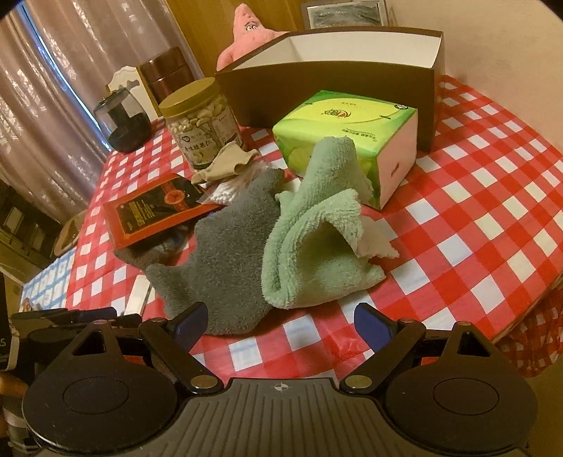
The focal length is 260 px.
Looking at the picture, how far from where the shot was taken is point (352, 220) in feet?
0.51

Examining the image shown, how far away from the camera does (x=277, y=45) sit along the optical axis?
1.469ft

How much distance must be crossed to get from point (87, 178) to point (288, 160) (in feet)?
6.19

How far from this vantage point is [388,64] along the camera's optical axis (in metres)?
0.22

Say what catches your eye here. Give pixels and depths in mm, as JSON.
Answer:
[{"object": "green tissue pack", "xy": [348, 123], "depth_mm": 226}, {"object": "grey fleece cloth", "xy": [225, 252], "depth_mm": 239}, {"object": "pale green fleece cloth", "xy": [317, 239], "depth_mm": 174}, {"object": "pink starfish plush", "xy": [250, 27], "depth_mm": 496}, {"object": "open brown box", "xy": [334, 81], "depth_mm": 280}]

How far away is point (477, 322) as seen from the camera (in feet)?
0.55

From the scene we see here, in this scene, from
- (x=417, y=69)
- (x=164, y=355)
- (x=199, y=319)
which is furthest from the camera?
(x=417, y=69)

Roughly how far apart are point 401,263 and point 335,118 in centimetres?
15.3

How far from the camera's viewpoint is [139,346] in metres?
0.08

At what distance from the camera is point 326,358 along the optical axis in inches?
7.79

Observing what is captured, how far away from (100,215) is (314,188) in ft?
1.59

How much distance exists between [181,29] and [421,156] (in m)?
0.68

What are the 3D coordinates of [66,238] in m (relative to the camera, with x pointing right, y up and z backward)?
(-1.630, 0.036, -1.517)

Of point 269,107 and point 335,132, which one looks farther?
point 269,107

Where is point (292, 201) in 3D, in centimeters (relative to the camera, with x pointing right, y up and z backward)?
(0.9, 2.9, -17.8)

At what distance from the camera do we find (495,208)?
0.706 ft

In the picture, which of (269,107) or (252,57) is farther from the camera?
(252,57)

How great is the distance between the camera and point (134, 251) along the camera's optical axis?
294mm
